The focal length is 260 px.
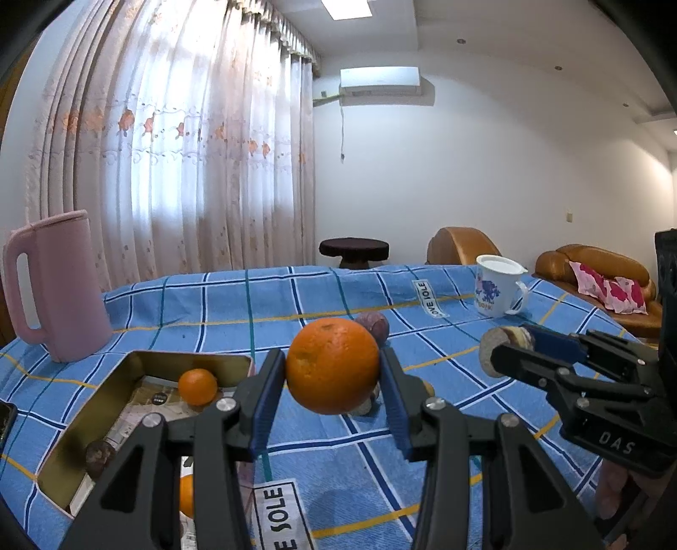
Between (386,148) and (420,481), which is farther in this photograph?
(386,148)

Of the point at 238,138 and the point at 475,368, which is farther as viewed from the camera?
the point at 238,138

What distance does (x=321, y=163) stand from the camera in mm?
2446

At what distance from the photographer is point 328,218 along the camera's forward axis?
260.5cm

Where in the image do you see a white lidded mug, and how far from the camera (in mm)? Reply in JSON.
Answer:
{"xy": [497, 292], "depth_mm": 391}

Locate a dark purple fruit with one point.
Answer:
(100, 457)

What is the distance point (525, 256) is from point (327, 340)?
2950 millimetres

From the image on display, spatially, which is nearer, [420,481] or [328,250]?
[420,481]

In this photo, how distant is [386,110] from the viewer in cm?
212.0

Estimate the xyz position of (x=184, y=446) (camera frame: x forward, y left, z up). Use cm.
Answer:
(6.1, 4.6, -4.9)

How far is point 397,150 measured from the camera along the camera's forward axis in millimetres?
2239

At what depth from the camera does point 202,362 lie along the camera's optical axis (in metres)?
0.227

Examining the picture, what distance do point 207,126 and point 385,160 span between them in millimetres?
1756

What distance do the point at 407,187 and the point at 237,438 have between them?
8.612ft

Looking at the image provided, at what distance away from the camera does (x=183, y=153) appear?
101.0 cm

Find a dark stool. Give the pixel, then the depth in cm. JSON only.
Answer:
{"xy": [353, 250], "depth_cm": 207.9}

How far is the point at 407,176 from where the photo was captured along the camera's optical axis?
230.5 centimetres

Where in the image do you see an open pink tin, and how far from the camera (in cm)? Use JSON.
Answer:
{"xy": [140, 360], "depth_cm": 21.8}

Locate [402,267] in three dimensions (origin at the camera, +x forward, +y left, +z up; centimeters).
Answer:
(49.9, -14.2, 4.5)

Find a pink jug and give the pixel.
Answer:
(59, 288)

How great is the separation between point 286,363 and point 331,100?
2916mm

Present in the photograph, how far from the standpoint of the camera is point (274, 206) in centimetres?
199.4
